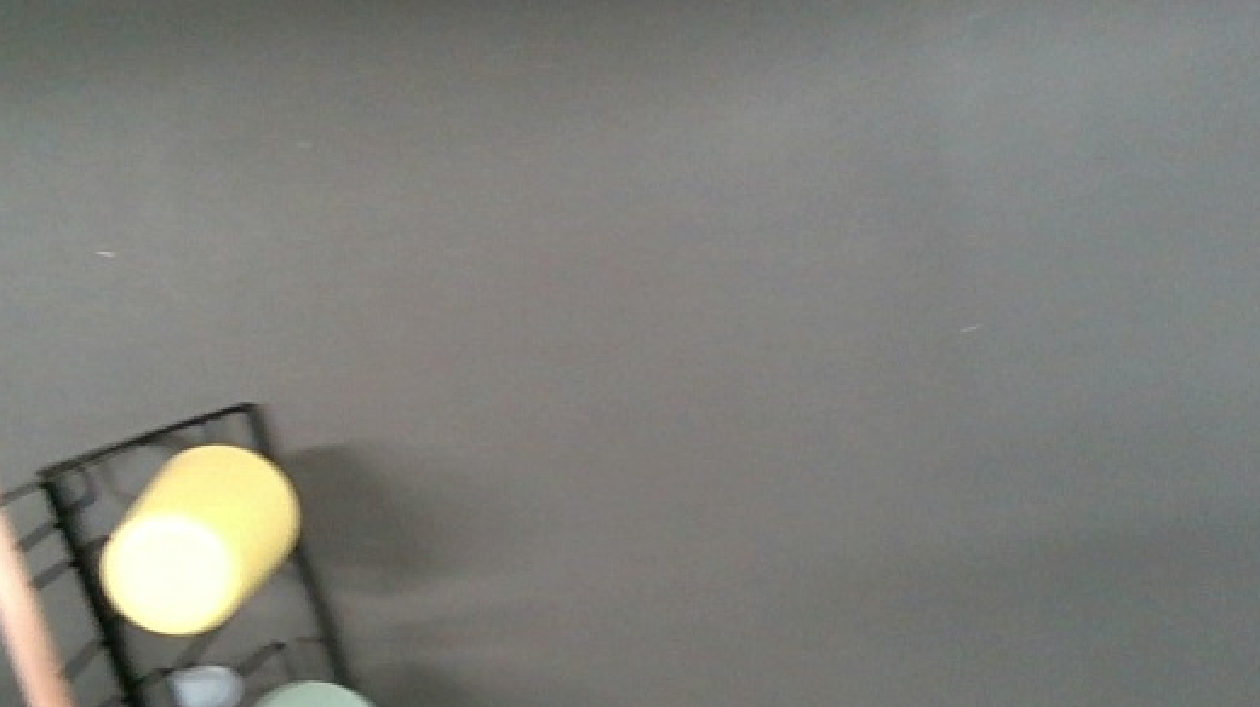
The estimated depth of the yellow cup from the camera is 0.41 m.
The span of the yellow cup along its longest direction is 0.10 m.
